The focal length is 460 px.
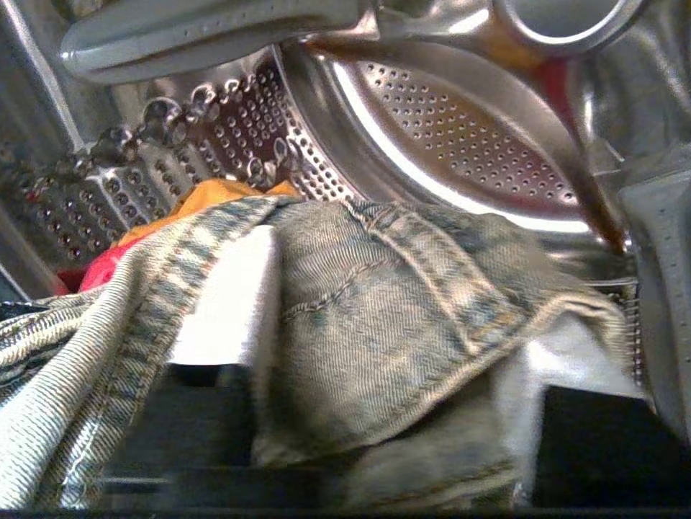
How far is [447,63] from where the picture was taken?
1.505ft

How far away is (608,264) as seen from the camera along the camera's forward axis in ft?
1.515

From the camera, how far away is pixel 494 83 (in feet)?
1.494

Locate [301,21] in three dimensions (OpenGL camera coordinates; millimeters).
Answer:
(-43, 233, -452)

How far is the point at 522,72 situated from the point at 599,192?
0.143 metres

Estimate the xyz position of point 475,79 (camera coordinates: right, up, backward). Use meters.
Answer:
(0.127, 0.176, -0.454)

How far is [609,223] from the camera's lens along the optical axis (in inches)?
18.55

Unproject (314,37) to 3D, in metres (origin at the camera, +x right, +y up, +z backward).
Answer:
(-0.032, 0.230, -0.478)

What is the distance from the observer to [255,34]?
1.388 ft

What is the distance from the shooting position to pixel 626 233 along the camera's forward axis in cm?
45.2

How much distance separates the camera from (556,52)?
1.397 feet

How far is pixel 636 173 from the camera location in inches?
17.11

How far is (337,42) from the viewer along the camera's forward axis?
485mm
